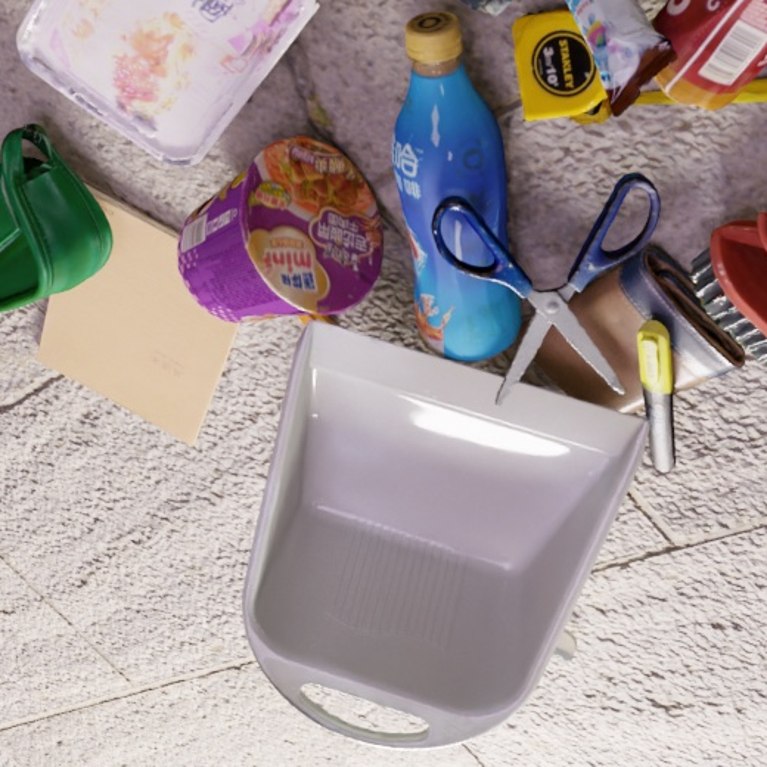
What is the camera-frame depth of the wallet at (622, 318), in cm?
82.3
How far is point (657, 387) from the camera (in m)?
0.802
